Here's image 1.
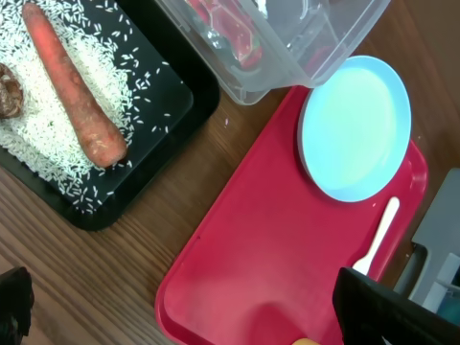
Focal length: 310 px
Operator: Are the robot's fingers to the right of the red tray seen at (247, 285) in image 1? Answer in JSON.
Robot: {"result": false}
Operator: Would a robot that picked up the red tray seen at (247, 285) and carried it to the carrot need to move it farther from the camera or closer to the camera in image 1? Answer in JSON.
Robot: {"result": "closer"}
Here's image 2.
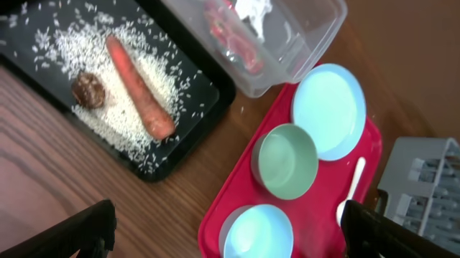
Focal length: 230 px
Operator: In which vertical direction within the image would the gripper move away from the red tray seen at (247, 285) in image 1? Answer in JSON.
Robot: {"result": "up"}
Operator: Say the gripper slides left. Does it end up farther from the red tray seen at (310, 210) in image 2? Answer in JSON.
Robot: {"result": true}
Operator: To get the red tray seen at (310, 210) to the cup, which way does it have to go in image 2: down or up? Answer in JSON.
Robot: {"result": "up"}
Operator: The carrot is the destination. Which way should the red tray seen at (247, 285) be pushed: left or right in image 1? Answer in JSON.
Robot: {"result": "left"}
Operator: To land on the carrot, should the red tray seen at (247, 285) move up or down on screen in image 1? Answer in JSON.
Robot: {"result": "up"}
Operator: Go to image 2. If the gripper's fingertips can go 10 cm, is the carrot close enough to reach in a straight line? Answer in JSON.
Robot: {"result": false}
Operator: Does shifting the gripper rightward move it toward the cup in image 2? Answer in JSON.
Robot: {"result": true}
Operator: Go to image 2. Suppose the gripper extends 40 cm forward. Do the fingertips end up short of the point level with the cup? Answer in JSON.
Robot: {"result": false}
